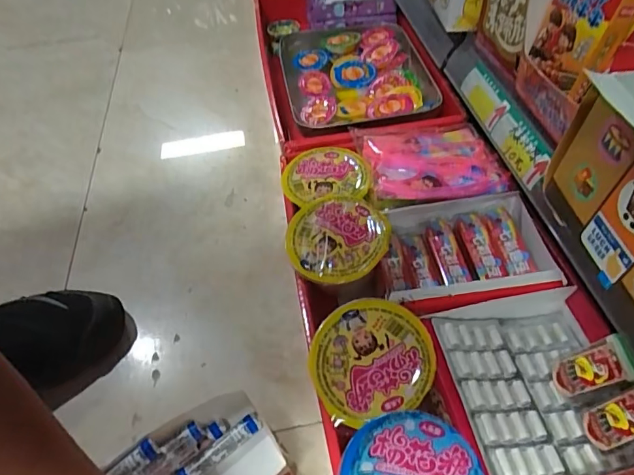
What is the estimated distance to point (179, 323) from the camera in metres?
0.54

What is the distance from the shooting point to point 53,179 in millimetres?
719

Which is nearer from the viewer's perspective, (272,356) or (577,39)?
(577,39)

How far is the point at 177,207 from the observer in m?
0.66

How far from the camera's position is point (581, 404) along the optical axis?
0.35 metres

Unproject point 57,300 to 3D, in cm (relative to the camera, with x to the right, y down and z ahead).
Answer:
(-27.5, 6.7, 50.5)

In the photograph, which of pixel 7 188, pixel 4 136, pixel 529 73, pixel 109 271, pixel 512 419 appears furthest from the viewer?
pixel 4 136

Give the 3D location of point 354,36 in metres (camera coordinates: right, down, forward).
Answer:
(0.058, -0.312, 0.716)

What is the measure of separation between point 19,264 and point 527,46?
619mm

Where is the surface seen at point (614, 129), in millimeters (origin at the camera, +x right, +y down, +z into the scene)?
(171, -62, 266)

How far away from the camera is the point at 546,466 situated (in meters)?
0.33

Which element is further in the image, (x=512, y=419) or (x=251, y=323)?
(x=251, y=323)

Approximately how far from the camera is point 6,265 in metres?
0.59

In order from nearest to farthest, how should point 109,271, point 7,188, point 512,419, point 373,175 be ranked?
point 512,419 < point 373,175 < point 109,271 < point 7,188

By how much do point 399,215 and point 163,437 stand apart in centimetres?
29.7

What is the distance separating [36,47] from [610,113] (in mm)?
1123

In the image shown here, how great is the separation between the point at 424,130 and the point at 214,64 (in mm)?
620

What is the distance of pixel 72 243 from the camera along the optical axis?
0.62 m

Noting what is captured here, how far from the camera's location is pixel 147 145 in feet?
2.49

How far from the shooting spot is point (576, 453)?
0.33 m

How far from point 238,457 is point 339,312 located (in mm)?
171

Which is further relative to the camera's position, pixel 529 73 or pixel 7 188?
pixel 7 188

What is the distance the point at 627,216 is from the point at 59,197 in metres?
0.70
